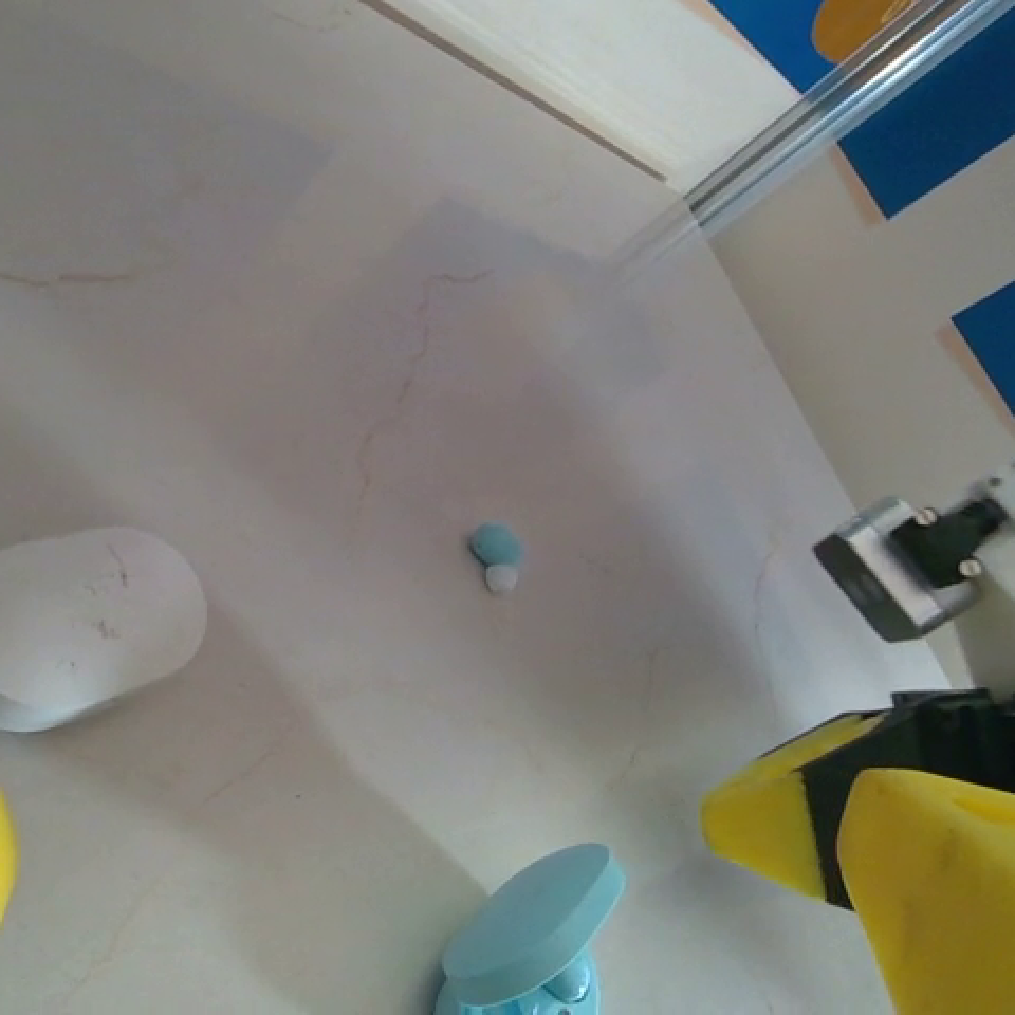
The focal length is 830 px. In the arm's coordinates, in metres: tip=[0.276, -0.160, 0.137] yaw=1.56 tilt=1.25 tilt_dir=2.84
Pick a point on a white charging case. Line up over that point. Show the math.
White charging case: at (72, 629)
Going straight down, the gripper lands at: (29, 980)
Gap right in the picture ≈ -0.019 m (measured parallel to the ground, though from here the point appears right of the landing spot)
Gap up in the picture ≈ 0.063 m
Picture right, in the arm's axes = (cos(yaw), sin(yaw)) = (cos(1.56), sin(1.56)) = (0.011, 1.000)
Picture up, in the arm's axes = (-sin(yaw), cos(yaw)) = (-1.000, 0.011)
Move = gap right * picture right + gap up * picture up = -0.019 * (0.011, 1.000) + 0.063 * (-1.000, 0.011) = (-0.063, -0.018) m
Target = tip + move = (0.276, -0.160) + (-0.063, -0.018) = (0.213, -0.178) m
Distance to move = sqrt((-0.063)^2 + (-0.018)^2) = 0.066 m
Lined up to begin with (within 0.02 m)? 0.066 >= 0.02, so no
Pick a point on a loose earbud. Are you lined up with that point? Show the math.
Loose earbud: at (495, 555)
Going straight down, the gripper lands at: (29, 980)
Gap right in the picture ≈ 0.130 m
Gap up in the picture ≈ 0.160 m
Picture right, in the arm's axes = (cos(yaw), sin(yaw)) = (cos(1.56), sin(1.56)) = (0.011, 1.000)
Picture up, in the arm's axes = (-sin(yaw), cos(yaw)) = (-1.000, 0.011)
Move = gap right * picture right + gap up * picture up = 0.130 * (0.011, 1.000) + 0.160 * (-1.000, 0.011) = (-0.159, 0.132) m
Target = tip + move = (0.276, -0.160) + (-0.159, 0.132) = (0.117, -0.028) m
Distance to move = sqrt((-0.159)^2 + 0.132^2) = 0.207 m
Lined up (within 0.02 m)? 0.207 >= 0.02, so no
